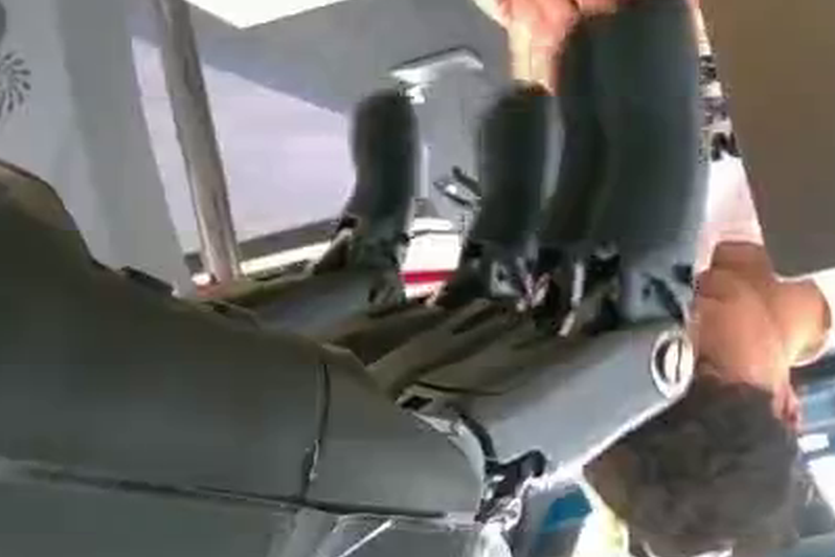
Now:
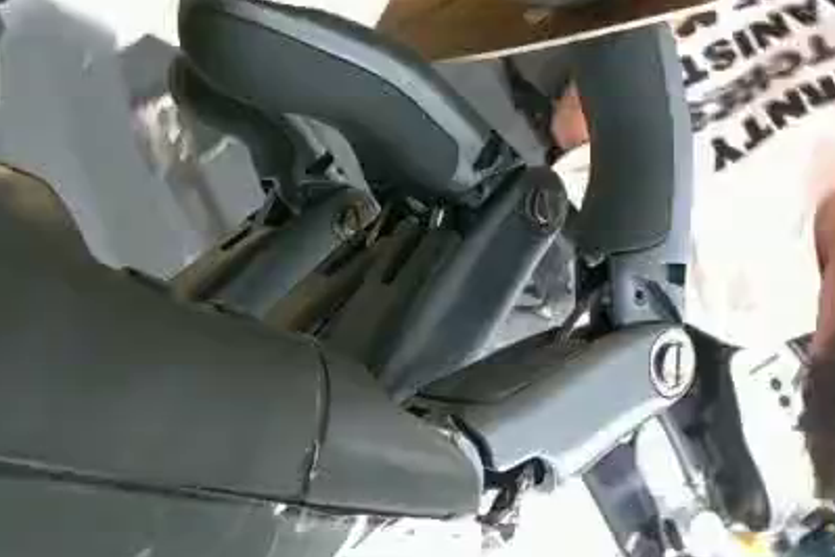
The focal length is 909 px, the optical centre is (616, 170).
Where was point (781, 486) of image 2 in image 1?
hidden
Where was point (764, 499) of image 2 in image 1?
hidden
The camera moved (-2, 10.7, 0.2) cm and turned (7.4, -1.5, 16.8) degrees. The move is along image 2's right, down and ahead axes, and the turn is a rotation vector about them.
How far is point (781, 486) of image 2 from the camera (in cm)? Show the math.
Match in image 1: hidden, so can't triangulate
Depth by eye ≈ 189.0 cm
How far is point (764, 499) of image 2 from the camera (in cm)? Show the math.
Match in image 1: hidden, so can't triangulate
Depth by eye ≈ 188.2 cm
